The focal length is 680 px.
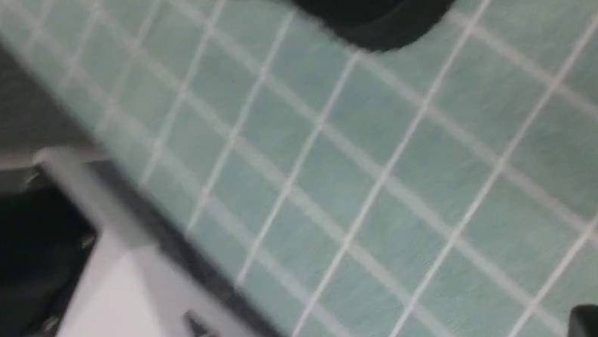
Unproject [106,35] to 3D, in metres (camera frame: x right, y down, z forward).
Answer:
(-0.123, -0.085, 0.462)

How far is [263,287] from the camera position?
393 mm

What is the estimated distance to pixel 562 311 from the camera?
0.958ft

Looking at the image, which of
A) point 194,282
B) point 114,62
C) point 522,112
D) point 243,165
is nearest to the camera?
point 522,112

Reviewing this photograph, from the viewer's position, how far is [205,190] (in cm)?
41.6

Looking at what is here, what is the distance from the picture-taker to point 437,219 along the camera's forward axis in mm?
327

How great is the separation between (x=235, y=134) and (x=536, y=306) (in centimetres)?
19.4

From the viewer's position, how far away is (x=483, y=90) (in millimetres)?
311

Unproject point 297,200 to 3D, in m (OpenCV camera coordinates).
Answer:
(-0.001, 0.018, 0.376)

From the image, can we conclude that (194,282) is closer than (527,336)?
No

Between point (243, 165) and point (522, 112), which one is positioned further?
point (243, 165)

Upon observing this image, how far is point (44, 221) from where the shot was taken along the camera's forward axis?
0.496 meters

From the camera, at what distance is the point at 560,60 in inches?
11.37

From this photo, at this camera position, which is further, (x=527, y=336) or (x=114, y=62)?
(x=114, y=62)

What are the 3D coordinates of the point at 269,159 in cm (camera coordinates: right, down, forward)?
(-1.6, -0.5, 38.7)

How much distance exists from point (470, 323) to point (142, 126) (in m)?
0.242

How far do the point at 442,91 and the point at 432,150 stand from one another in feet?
0.095

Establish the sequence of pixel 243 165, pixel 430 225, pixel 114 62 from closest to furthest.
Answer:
1. pixel 430 225
2. pixel 243 165
3. pixel 114 62

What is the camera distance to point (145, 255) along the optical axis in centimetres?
48.0

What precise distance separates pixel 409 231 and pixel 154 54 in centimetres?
20.2

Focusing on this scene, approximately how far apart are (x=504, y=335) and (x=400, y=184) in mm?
88

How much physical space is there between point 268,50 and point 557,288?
199 mm

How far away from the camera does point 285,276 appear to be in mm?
383
